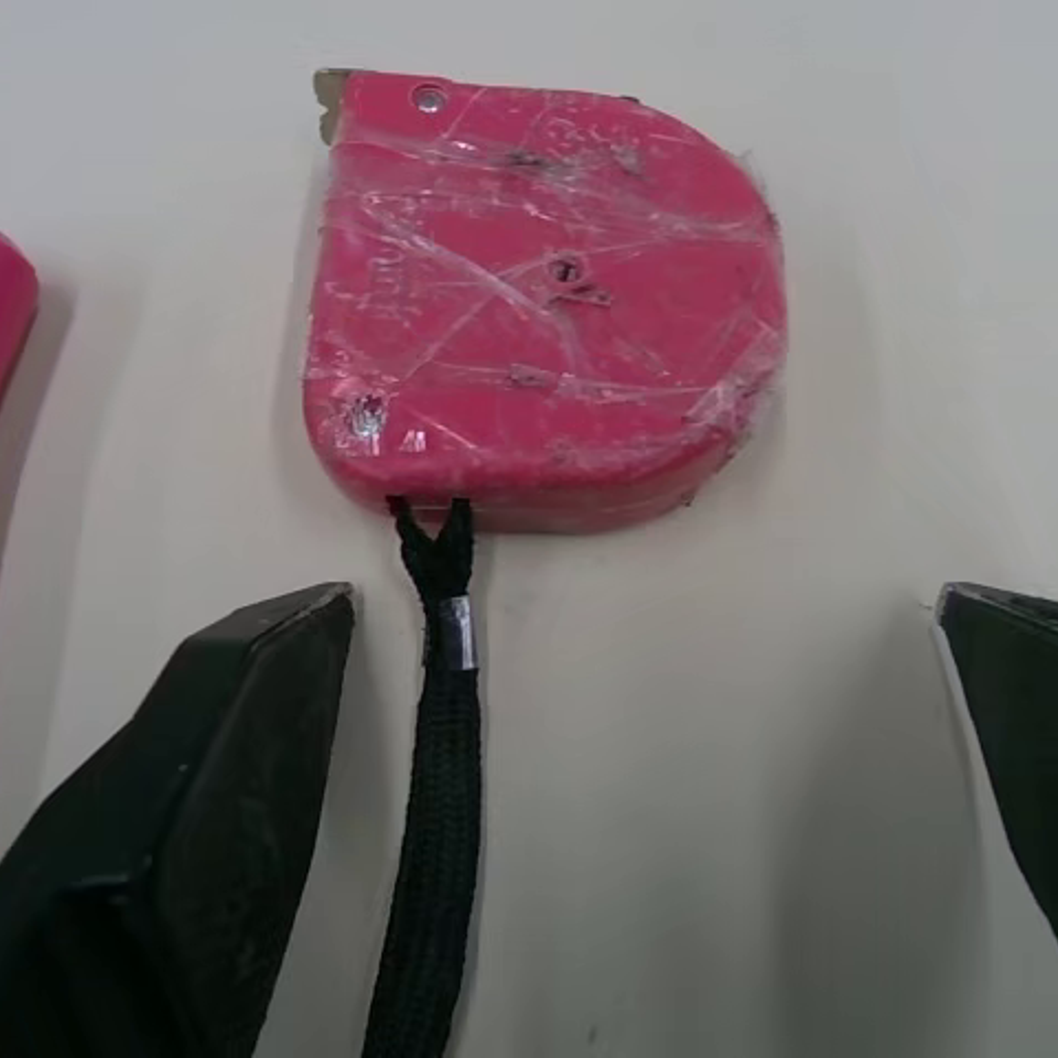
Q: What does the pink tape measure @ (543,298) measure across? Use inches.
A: Close to 2.2 in.
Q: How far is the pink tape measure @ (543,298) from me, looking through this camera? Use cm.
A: About 10.4 cm.
